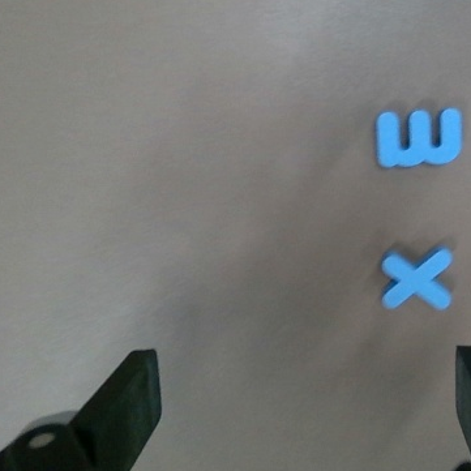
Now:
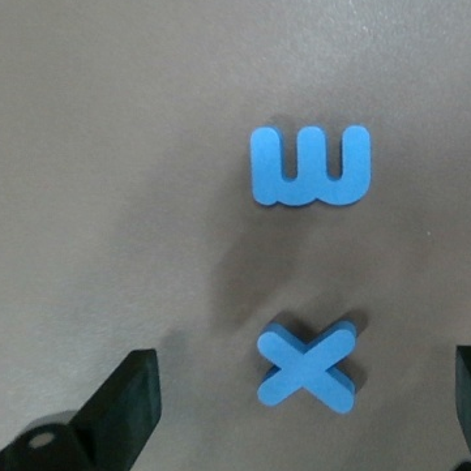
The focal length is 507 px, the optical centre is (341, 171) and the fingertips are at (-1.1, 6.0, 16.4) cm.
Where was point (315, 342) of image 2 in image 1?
[423, 261]
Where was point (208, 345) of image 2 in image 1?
[345, 267]
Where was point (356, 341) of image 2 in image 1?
[452, 257]
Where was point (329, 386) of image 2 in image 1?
[433, 291]
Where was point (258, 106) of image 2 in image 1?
[379, 97]
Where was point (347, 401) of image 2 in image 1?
[445, 300]
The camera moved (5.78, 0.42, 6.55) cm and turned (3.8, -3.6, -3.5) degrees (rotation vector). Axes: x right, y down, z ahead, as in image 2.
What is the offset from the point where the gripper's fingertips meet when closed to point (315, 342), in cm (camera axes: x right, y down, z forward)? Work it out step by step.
In image 1: (423, 261)
Lens distortion: small
Without the rotation = (423, 261) rotated by (-3.8, 3.6, 3.5) degrees = (451, 303)
Shift in x = 451 - 315 = 136 px
Pixels from centre = 451 - 341 = 110 px
Depth = (focal length × move right - pixels from centre × move ahead) / shift = (507 × 5.78 - 110 × 6.55) / 136 = (2930.46 - 720.5) / 136 = 2209.96 / 136 = 16.2 cm
Right of the camera = (x - centre x) × depth / focal length = (315 - 341) × 16.2 / 507 = -0.8 cm
Down from the camera = (y - centre y) × depth / focal length = (342 - 171) × 16.2 / 507 = 5.5 cm
From the fingertips = (right, down, depth) - fingertips = (-0.8, 5.5, 16.2) - (-1.1, 6.0, 16.4) = (0.3, -0.5, -0.2) cm
Would the fingertips close on that exact spot? yes
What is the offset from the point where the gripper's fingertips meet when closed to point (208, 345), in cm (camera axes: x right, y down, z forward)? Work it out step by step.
In image 1: (345, 267)
Lens distortion: small
Without the rotation = (345, 267) rotated by (-3.8, 3.6, 3.5) degrees = (370, 304)
Shift in x = 370 - 208 = 162 px
Pixels from centre = 370 - 341 = 29 px
Depth = (focal length × move right - pixels from centre × move ahead) / shift = (507 × 5.78 - 29 × 6.55) / 162 = (2930.46 - 189.95) / 162 = 2740.51 / 162 = 16.9 cm
Right of the camera = (x - centre x) × depth / focal length = (208 - 341) × 16.9 / 507 = -4.4 cm
Down from the camera = (y - centre y) × depth / focal length = (345 - 171) × 16.9 / 507 = 5.8 cm
From the fingertips = (right, down, depth) - fingertips = (-4.4, 5.8, 16.9) - (-1.1, 6.0, 16.4) = (-3.3, -0.2, 0.5) cm
Would the fingertips close on that exact spot? maybe
